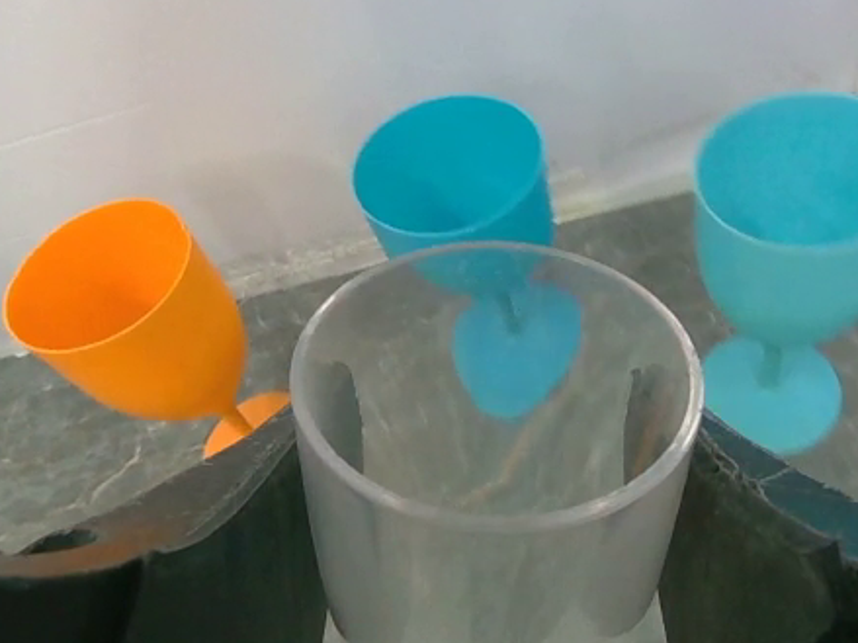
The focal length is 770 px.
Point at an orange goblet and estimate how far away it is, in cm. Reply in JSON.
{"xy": [118, 300], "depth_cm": 36.0}
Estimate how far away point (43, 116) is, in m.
0.403
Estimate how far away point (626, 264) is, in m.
0.478
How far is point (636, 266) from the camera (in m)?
0.476
